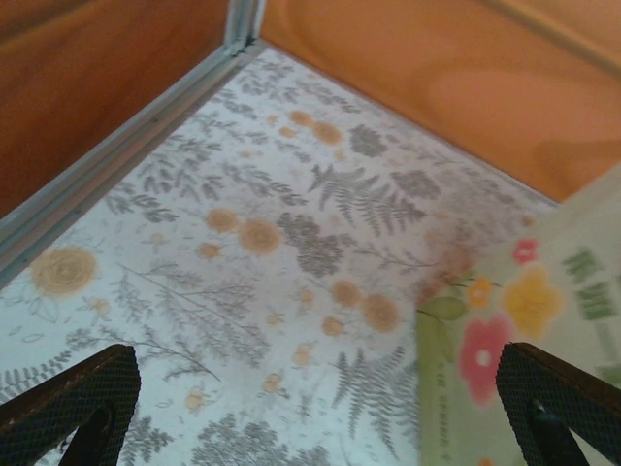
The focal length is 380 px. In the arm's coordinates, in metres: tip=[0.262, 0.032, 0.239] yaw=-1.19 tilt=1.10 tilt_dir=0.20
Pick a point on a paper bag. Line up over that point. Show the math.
Paper bag: at (529, 321)
Going straight down, the gripper lands at: (211, 446)
Offset right in the image: about 0.179 m
Offset up in the image: about 0.064 m
Image right, in the arm's axes = (cos(yaw), sin(yaw)) = (cos(-1.19), sin(-1.19)) = (0.372, -0.928)
Image up, in the arm's axes = (-sin(yaw), cos(yaw)) = (0.928, 0.372)
Move = offset right * image right + offset up * image up = 0.179 * (0.372, -0.928) + 0.064 * (0.928, 0.372) = (0.126, -0.142) m
Target = tip + move = (0.262, 0.032) + (0.126, -0.142) = (0.388, -0.110) m
Length of the move = sqrt(0.126^2 + (-0.142)^2) = 0.190 m
Lined up before moving (within 0.02 m)? 0.190 >= 0.02, so no
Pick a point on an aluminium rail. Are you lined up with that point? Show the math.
Aluminium rail: at (127, 146)
Going straight down, the gripper lands at: (211, 446)
Offset right in the image: about -0.134 m
Offset up in the image: about 0.287 m
Image right, in the arm's axes = (cos(yaw), sin(yaw)) = (cos(-1.19), sin(-1.19)) = (0.372, -0.928)
Image up, in the arm's axes = (-sin(yaw), cos(yaw)) = (0.928, 0.372)
Move = offset right * image right + offset up * image up = -0.134 * (0.372, -0.928) + 0.287 * (0.928, 0.372) = (0.216, 0.231) m
Target = tip + move = (0.262, 0.032) + (0.216, 0.231) = (0.478, 0.263) m
Length of the move = sqrt(0.216^2 + 0.231^2) = 0.316 m
Lined up (within 0.02 m)? 0.316 >= 0.02, so no
